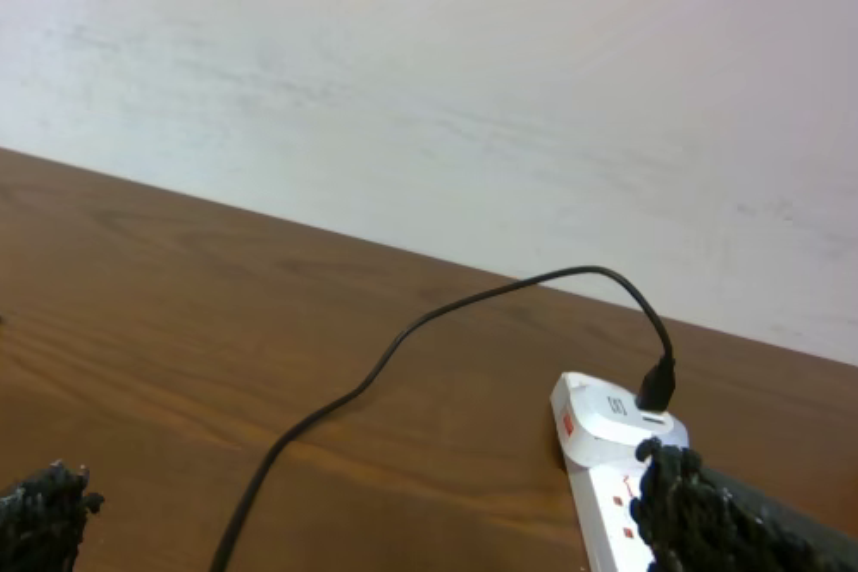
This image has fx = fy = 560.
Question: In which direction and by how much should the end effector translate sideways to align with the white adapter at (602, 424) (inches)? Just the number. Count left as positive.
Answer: -5.9

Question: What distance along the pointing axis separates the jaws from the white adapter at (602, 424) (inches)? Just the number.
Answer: 7.8

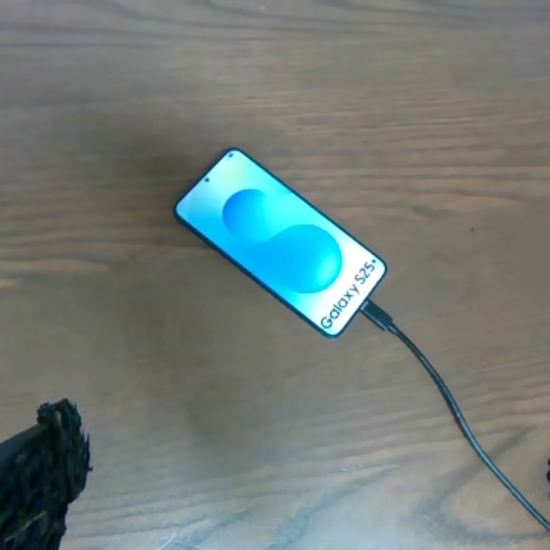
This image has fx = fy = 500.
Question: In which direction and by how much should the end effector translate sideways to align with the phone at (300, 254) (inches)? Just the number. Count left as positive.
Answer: 0.6

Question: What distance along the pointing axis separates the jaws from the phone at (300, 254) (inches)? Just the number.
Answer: 10.7

